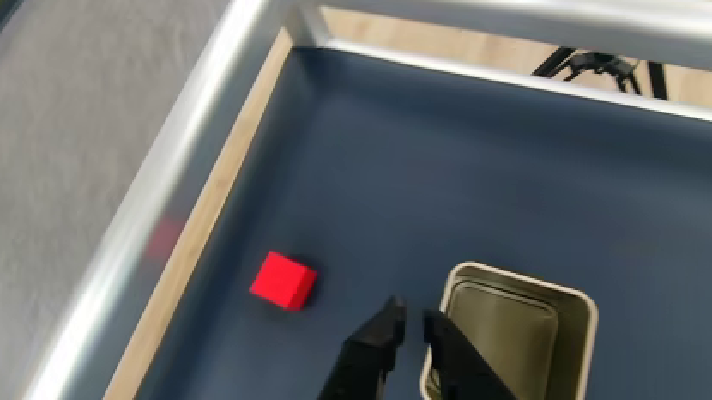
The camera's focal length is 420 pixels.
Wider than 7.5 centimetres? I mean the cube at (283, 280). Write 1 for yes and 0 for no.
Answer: 0
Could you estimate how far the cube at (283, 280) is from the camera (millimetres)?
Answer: Looks like 276 millimetres.
